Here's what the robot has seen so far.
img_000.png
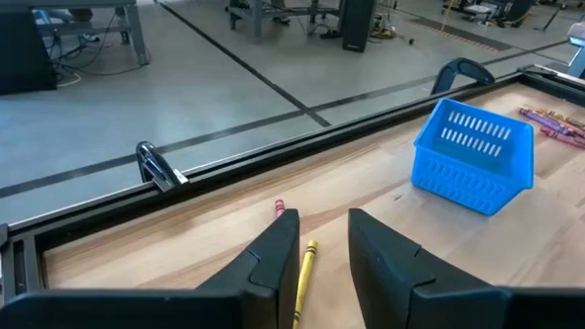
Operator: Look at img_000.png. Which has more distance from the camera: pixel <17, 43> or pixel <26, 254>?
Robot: pixel <17, 43>
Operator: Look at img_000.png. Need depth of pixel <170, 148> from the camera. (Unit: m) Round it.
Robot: approx. 1.8 m
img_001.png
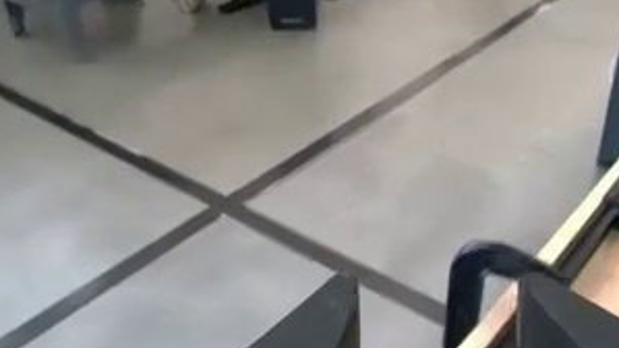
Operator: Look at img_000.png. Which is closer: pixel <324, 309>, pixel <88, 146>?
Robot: pixel <324, 309>
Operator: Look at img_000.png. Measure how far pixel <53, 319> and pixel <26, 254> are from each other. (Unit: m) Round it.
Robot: approx. 0.3 m
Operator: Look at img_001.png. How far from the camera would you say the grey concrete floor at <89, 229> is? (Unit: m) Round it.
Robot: approx. 2.2 m
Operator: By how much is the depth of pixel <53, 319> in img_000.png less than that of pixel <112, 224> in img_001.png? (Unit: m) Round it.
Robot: 2.2 m
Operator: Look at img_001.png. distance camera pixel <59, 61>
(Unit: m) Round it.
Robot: approx. 3.4 m
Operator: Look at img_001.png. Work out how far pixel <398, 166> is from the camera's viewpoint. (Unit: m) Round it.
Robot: approx. 2.4 m
